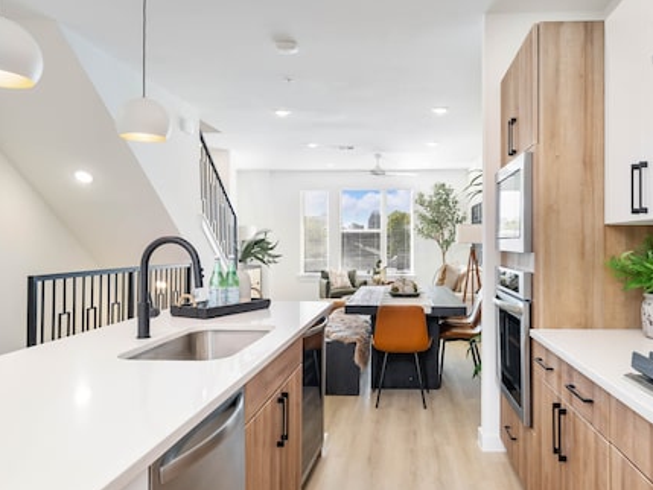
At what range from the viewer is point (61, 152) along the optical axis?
444 cm

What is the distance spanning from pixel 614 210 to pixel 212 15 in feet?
8.60

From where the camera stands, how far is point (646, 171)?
1.65m

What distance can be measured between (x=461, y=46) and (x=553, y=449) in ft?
9.13

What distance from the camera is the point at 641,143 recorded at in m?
1.68

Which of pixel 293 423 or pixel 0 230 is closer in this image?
pixel 293 423

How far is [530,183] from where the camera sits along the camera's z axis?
7.14ft

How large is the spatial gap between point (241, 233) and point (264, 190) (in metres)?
1.18

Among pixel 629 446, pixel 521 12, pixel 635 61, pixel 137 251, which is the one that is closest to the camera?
pixel 629 446

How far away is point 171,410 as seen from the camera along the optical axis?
3.64 ft

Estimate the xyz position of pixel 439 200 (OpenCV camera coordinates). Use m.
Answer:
(1.98, -0.79, 8.16)

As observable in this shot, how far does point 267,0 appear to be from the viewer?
2.88 m

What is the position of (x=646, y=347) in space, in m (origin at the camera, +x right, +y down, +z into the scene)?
(1.20, 0.39, 1.67)

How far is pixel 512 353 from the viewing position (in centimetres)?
242

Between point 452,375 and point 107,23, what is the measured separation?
412cm

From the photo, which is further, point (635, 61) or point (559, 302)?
point (559, 302)

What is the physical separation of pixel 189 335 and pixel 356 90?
314 cm

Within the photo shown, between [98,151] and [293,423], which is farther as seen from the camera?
[98,151]

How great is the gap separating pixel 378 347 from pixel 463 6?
2514 mm

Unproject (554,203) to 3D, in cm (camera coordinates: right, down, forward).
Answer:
(104, -19, 207)

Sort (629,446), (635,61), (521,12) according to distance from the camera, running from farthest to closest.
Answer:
(521,12)
(635,61)
(629,446)

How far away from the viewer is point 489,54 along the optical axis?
2.90 meters

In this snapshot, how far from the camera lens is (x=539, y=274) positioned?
82.2 inches
